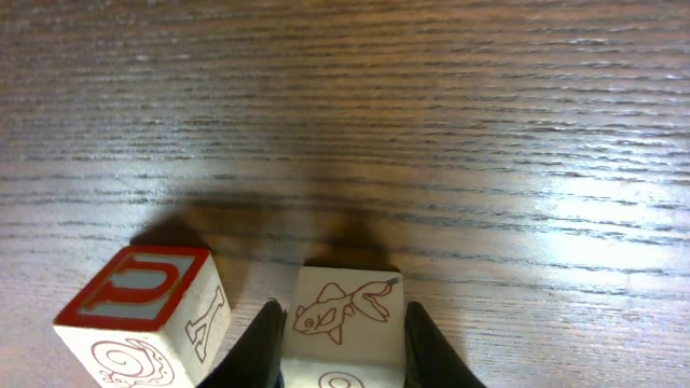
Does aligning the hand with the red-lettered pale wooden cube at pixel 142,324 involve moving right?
No.

